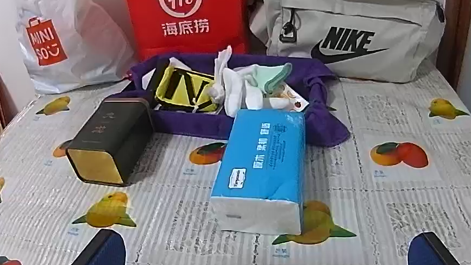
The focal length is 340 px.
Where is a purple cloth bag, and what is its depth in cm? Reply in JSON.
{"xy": [325, 131], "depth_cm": 45.2}
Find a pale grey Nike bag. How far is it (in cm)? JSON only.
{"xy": [364, 28], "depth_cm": 56.1}
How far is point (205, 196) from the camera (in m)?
0.398
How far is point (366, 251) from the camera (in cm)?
32.0
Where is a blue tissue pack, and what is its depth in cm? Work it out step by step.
Pixel: (258, 183)
Endpoints: (219, 169), (303, 173)
Apparent size = sqrt((303 - 219)^2 + (173 - 169)^2) = 84 px
Real size: about 8.9 cm
Depth = focal length * real size / apparent size = 340 * 8.9 / 84 = 36.0 cm
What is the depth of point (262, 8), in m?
0.630
